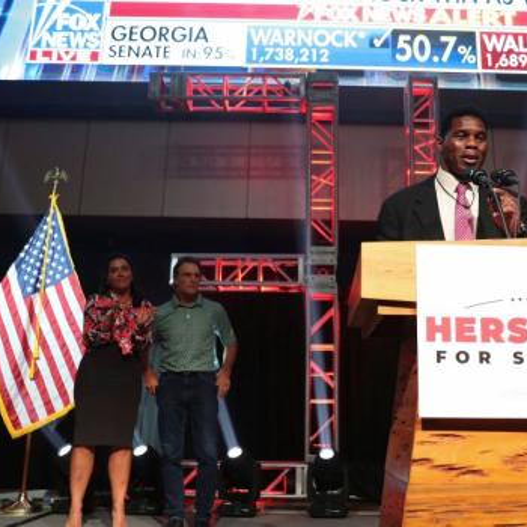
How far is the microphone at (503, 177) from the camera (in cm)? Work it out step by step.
Edge pixels: (490, 178), (518, 177)
Physical size across the view ≈ 7.2 cm
Apparent size = sqrt((518 - 490)^2 + (178 - 177)^2) = 28 px
Focal length ≈ 640 px
Depth = focal length * physical size / apparent size = 640 * 7.2 / 28 = 164.6 cm
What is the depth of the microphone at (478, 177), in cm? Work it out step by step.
Edge pixels: (467, 172), (492, 182)
Physical size across the view ≈ 6.6 cm
Apparent size = sqrt((492 - 467)^2 + (182 - 172)^2) = 27 px
Depth = focal length * physical size / apparent size = 640 * 6.6 / 27 = 156.4 cm
